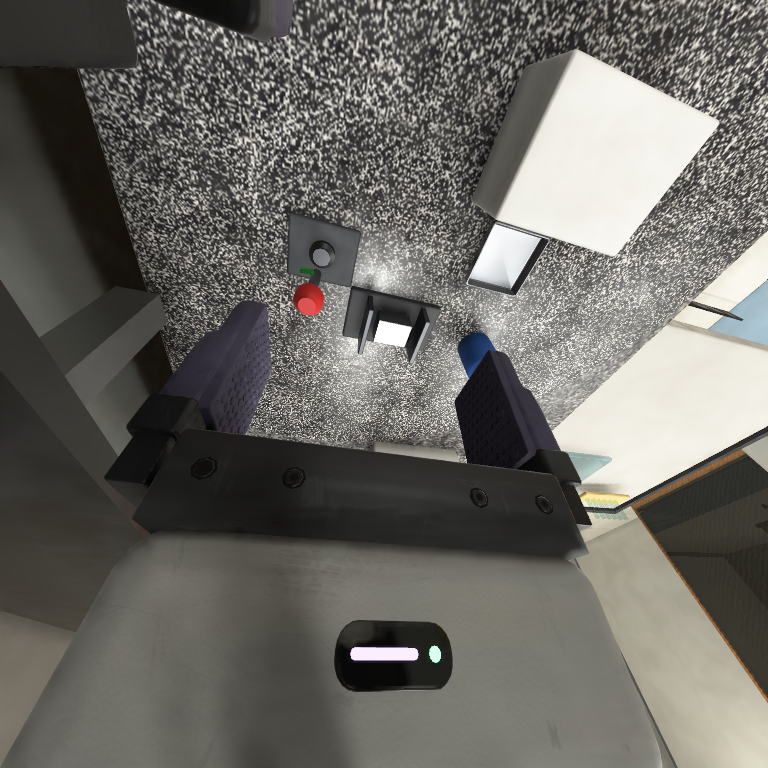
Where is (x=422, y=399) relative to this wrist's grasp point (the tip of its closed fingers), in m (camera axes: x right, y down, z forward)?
(0.130, 0.062, 0.781)

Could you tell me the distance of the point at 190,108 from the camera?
43.1 centimetres

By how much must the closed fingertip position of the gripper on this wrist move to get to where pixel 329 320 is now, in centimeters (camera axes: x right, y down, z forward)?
(-13.2, -14.7, 56.4)

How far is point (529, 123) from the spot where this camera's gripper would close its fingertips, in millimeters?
475

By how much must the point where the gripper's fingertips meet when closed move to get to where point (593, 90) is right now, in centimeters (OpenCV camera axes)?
(26.1, -34.9, 21.2)

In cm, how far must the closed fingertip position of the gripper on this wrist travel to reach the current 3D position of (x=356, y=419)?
84.7

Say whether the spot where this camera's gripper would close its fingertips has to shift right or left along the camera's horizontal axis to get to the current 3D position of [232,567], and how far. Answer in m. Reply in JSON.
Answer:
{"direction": "left", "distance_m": 0.021}

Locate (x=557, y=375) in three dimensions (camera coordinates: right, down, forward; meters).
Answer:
(0.541, -0.027, 0.872)

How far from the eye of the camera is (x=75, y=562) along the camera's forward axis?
1.316 ft

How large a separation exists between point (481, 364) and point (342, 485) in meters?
0.091

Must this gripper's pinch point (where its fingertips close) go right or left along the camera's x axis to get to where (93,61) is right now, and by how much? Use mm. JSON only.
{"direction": "left", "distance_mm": 20}

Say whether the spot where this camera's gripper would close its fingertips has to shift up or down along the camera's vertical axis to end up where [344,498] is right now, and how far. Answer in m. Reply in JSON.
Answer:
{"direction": "down", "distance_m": 0.036}

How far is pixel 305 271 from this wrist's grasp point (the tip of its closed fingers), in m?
0.372

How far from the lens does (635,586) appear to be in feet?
13.991

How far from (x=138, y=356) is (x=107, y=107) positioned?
117.3 centimetres

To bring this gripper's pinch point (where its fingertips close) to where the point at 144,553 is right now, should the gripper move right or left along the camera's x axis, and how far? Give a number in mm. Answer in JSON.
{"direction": "left", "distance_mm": 35}

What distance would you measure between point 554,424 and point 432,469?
117.0 centimetres

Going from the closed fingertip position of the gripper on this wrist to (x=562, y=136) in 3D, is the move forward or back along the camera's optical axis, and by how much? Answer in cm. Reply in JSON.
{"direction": "forward", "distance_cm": 24.0}

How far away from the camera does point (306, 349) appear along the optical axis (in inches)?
29.57

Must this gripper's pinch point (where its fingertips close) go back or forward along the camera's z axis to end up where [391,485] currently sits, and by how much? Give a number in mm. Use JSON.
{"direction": "back", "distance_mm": 67}
